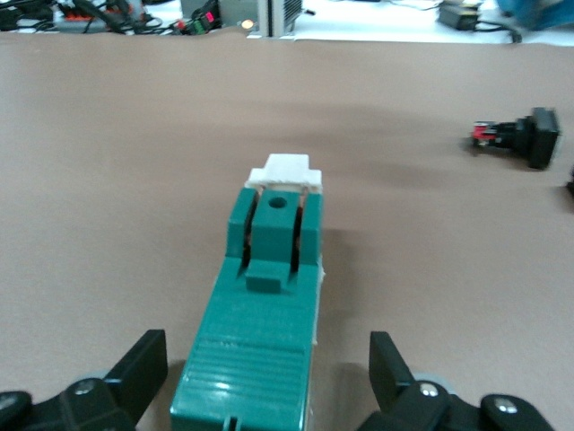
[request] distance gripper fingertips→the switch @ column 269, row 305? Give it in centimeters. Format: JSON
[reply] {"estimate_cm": 3.9}
